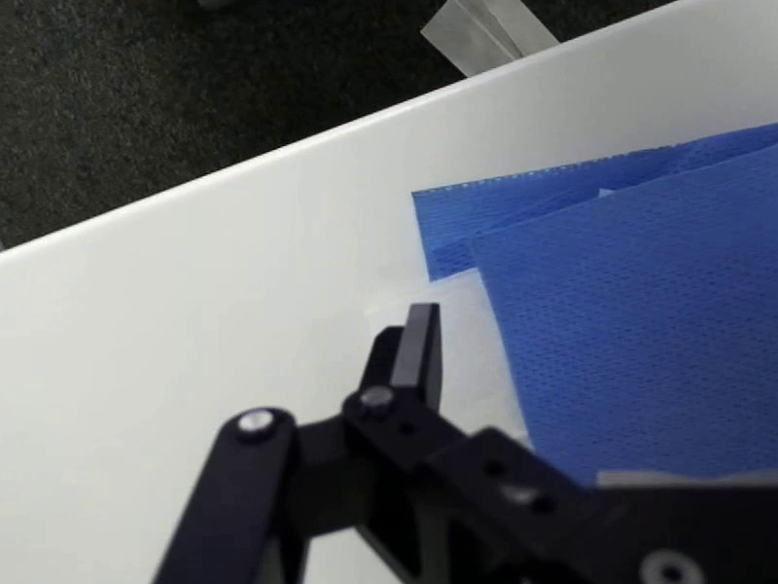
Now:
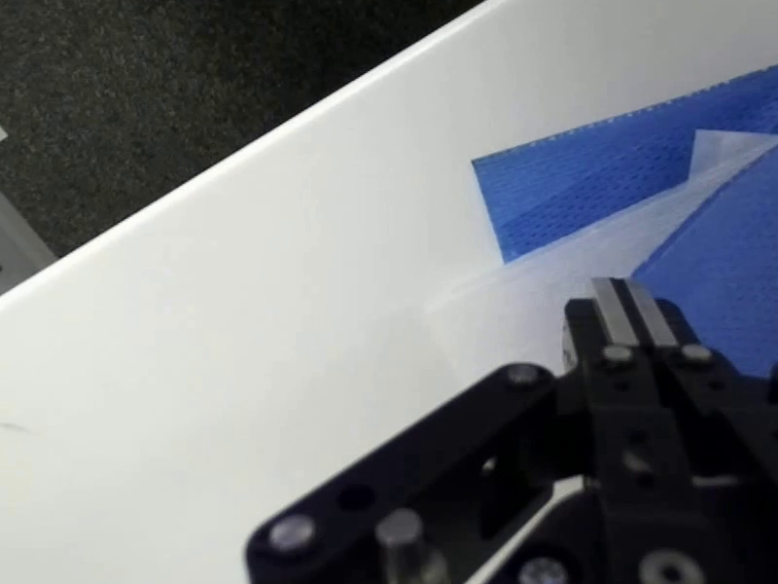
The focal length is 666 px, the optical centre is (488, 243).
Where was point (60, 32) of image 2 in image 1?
[32, 48]
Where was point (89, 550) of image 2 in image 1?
[3, 526]
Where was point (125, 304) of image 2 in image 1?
[107, 283]
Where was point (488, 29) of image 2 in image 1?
[475, 100]
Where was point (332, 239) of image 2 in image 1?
[310, 253]
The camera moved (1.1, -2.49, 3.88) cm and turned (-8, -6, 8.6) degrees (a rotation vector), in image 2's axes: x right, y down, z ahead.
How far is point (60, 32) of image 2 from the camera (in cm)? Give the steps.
In image 1: (32, 48)
Lens distortion: small
Corrected for the turn = (32, 48) rotated by (8, 6, -8.6) degrees = (81, 25)
Disparity in x = 81 - 60 = 21 px
Pixels from centre = 81 - 488 = -407 px
Depth = (focal length · move right - pixels from centre · move ahead) / disparity = (666 · 1.1 - (-407) · 3.88) / 21 = (732.6 - (-1579.16)) / 21 = 2311.76 / 21 = 110.1 cm
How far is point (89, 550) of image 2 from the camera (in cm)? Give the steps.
In image 1: (3, 526)
Lens distortion: small
Corrected for the turn = (3, 526) rotated by (8, 6, -8.6) degrees = (158, 464)
Disparity in y = 464 - 550 = -86 px
Pixels from centre = 464 - 243 = 221 px
Depth = (focal length · move down - pixels from centre · move ahead) / disparity = (666 · (-2.49) - 221 · 3.88) / (-86) = (-1658.34 - 857.48) / (-86) = -2515.82 / (-86) = 29.3 cm
